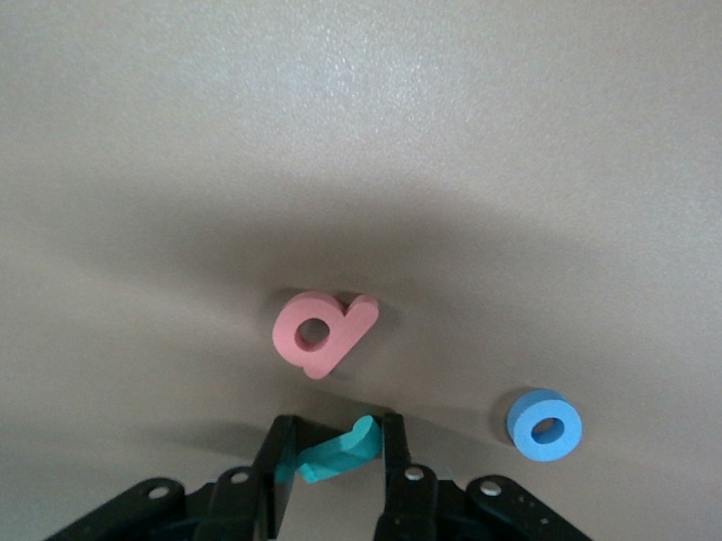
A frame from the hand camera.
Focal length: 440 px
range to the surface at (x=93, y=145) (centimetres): 13
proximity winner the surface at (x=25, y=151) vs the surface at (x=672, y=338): surface at (x=25, y=151)
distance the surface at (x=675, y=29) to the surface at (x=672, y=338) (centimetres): 10
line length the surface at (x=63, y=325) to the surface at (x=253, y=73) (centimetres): 10
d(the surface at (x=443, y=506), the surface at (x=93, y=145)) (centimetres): 14
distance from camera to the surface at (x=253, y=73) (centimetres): 13
